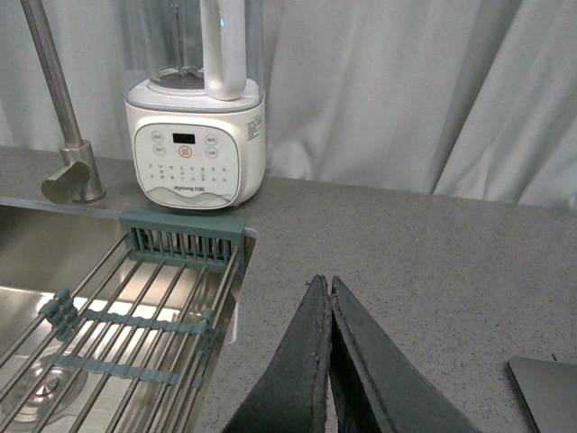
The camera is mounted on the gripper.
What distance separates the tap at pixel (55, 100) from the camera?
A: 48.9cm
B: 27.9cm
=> A
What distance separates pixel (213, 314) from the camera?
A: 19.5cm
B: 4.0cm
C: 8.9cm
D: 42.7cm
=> D
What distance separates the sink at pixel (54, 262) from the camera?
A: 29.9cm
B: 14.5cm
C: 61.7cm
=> C
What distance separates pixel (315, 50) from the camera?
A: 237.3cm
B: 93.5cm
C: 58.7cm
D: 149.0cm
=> C
